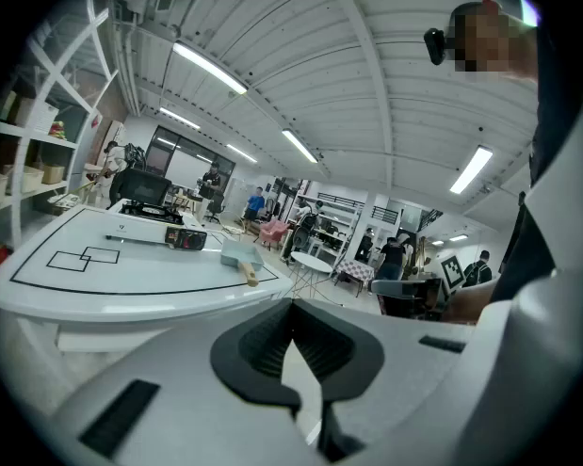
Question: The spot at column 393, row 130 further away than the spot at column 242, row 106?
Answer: no

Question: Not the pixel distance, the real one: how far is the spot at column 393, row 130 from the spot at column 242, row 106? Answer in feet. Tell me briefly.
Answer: roughly 9.6 feet

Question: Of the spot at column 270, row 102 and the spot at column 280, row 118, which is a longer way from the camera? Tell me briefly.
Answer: Looks like the spot at column 280, row 118.

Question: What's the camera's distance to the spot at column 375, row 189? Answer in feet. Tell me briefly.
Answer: Looks like 11.8 feet.

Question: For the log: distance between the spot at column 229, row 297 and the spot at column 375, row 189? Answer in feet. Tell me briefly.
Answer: roughly 14.3 feet

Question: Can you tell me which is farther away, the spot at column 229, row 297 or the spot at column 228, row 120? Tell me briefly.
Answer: The spot at column 228, row 120, I'd say.

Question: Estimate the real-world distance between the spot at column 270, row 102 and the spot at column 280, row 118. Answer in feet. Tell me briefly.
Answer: They're about 1.2 feet apart.

